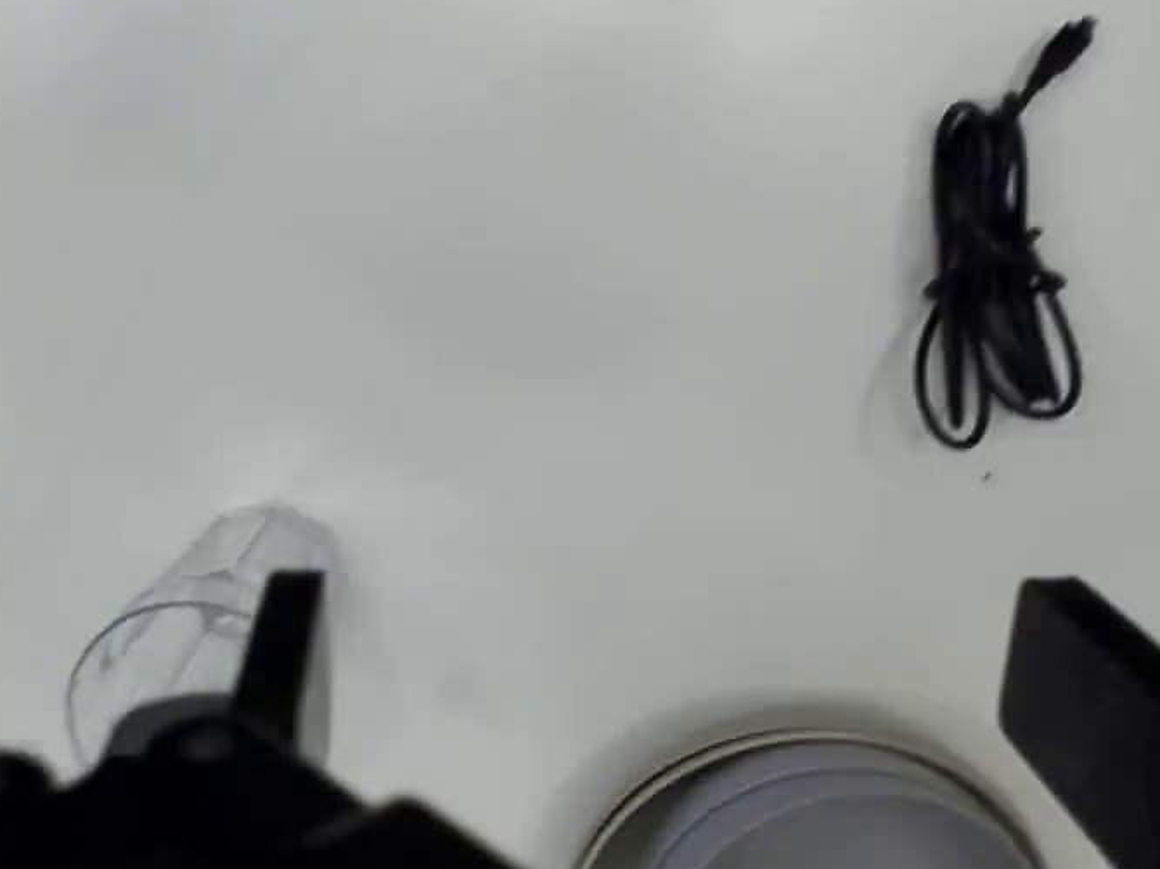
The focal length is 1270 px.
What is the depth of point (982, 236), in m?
0.510
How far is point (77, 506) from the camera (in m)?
0.592
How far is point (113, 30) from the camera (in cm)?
53.4
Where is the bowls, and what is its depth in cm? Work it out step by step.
Location: (854, 831)
Endpoints: (604, 820), (1017, 825)
Apparent size = √((1017 - 604)² + (825 - 820)²) = 413 px
True size ≈ 18.2 cm
Depth = focal length · true size / apparent size = 1270 · 18.2 / 413 = 56.0 cm
